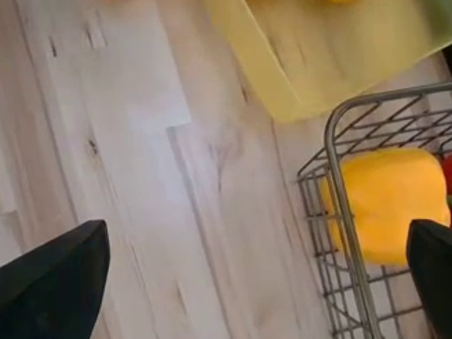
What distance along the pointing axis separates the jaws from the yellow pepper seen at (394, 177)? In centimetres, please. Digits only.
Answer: 15.9
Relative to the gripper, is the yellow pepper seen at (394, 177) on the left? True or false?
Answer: False
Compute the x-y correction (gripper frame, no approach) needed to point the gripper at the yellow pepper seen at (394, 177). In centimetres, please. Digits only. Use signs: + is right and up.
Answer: 9.7, -4.7
